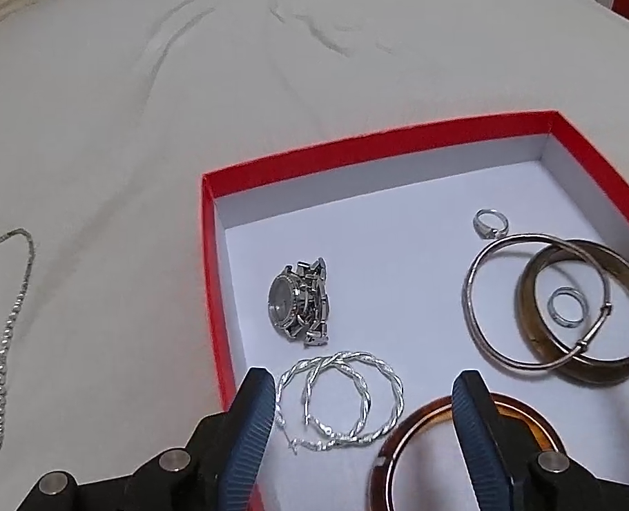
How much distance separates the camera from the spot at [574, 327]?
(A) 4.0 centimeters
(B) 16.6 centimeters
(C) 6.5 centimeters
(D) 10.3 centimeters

(B)

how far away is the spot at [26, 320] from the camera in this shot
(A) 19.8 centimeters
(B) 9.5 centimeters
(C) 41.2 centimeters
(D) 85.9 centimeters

(A)

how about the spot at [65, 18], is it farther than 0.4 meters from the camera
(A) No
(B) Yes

(B)

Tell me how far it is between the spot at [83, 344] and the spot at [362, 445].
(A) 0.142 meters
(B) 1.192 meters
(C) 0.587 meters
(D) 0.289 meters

(A)

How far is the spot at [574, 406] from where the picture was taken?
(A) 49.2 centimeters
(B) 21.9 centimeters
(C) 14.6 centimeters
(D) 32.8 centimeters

(C)

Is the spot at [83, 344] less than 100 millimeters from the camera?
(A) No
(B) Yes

(A)

